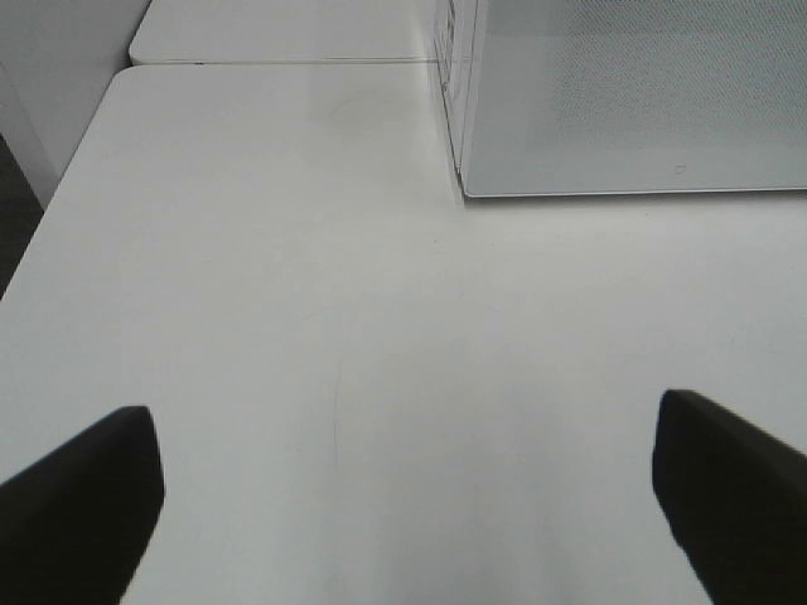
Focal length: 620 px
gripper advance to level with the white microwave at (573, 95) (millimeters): 396
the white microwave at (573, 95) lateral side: right
